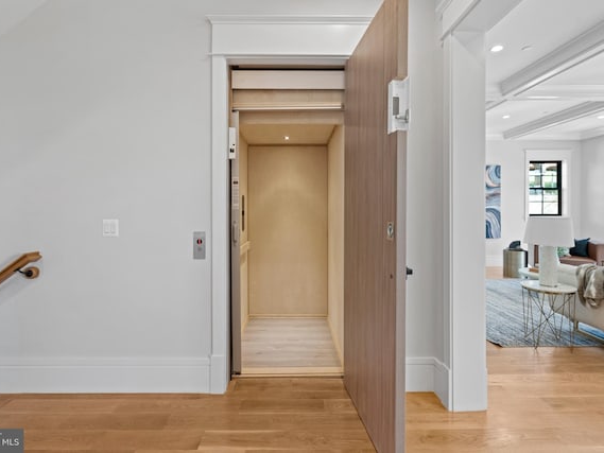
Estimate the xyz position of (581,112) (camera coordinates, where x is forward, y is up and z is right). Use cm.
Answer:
(546, 167, 409)

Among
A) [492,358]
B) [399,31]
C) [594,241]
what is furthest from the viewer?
[594,241]

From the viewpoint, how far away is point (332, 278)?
3.86 metres

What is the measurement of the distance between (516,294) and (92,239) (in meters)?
5.27

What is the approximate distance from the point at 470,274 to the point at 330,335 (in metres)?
1.80

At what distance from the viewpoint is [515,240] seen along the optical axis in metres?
7.45

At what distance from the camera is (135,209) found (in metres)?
2.26

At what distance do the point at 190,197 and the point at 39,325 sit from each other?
1.25 metres

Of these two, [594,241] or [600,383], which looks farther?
[594,241]

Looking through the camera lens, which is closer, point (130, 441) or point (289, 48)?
point (130, 441)

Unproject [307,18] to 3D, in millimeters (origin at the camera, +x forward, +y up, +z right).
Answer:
(2245, 1287, 31)

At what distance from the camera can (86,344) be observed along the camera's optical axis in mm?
2255

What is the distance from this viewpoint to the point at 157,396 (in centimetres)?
222

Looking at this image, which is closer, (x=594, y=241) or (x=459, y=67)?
(x=459, y=67)

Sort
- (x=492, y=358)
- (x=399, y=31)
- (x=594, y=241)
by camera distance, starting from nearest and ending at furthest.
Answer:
(x=399, y=31) < (x=492, y=358) < (x=594, y=241)

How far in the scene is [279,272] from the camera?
4356mm

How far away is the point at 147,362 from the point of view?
226 centimetres

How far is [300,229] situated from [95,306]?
2518 millimetres

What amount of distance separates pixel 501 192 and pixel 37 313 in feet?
25.8

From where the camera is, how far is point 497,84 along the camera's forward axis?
14.5 ft

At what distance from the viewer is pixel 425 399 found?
7.30 ft

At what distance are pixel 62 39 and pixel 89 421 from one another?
227cm

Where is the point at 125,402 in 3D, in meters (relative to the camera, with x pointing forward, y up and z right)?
(2.14, -1.06, -1.06)
